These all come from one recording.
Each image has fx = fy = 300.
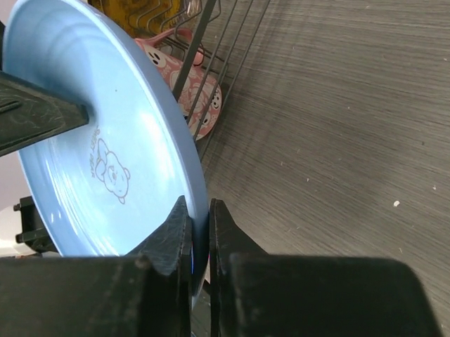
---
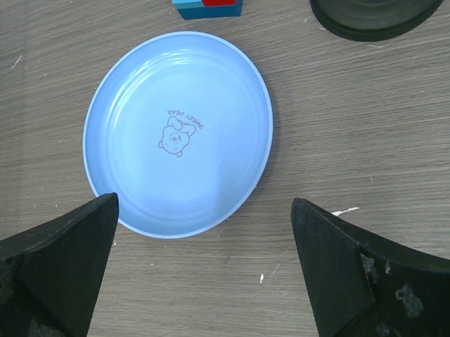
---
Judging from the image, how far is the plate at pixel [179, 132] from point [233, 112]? 0.059 m
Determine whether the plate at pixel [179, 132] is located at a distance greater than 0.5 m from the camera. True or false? false
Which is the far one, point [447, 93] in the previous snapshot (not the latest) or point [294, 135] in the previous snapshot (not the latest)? point [294, 135] in the previous snapshot (not the latest)
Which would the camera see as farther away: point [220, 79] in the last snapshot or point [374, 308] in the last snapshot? point [220, 79] in the last snapshot
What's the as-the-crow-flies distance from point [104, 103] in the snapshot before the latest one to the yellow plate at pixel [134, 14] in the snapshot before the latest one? 0.312 m
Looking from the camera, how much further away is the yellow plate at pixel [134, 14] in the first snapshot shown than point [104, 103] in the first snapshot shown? 0.249 m
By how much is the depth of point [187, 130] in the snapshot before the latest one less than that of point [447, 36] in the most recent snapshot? 0.140 m
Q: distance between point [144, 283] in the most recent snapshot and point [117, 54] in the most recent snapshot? 0.258 m
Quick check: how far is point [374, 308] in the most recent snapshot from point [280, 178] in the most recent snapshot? 0.202 m
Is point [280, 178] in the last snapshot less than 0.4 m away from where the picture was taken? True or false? true
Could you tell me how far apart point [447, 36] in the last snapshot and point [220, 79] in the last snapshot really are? 0.190 m
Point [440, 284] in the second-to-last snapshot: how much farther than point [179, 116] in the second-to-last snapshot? 0.124 m
